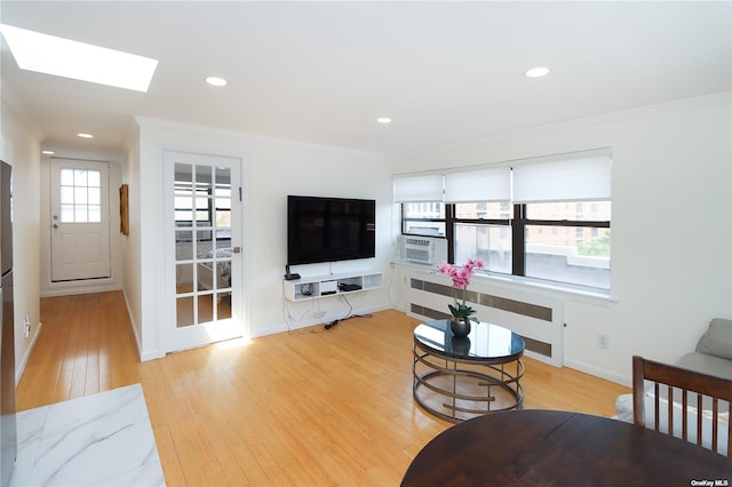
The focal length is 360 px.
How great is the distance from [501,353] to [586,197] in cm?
179

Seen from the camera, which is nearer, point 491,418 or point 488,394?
point 491,418

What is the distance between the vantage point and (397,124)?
137 inches

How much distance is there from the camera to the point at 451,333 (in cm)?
281

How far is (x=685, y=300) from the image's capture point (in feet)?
8.98

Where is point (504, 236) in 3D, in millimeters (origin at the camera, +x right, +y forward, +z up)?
(1570, 4051, 84)

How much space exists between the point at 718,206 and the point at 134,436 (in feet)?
14.1

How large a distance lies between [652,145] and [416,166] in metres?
2.61

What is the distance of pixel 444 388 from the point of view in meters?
2.94

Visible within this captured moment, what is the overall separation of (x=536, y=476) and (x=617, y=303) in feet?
9.03

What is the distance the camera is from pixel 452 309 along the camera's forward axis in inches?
109

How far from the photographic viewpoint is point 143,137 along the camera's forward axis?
3.31 meters

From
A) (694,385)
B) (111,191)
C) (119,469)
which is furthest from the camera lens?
(111,191)

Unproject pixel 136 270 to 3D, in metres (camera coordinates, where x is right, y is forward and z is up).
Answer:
(-2.49, 3.89, -0.29)

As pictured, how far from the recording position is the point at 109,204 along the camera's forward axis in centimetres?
628

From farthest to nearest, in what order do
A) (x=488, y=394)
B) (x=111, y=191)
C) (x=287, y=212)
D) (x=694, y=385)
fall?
(x=111, y=191) > (x=287, y=212) > (x=488, y=394) > (x=694, y=385)

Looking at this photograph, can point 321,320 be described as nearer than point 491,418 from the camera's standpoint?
No

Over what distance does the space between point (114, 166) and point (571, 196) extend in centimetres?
699

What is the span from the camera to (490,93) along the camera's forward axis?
261 cm

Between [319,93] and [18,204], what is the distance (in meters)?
2.89

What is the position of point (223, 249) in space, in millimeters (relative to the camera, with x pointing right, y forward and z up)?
(-1541, 3879, -68)

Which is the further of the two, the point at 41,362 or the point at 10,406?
the point at 41,362

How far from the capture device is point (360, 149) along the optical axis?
4.75 m
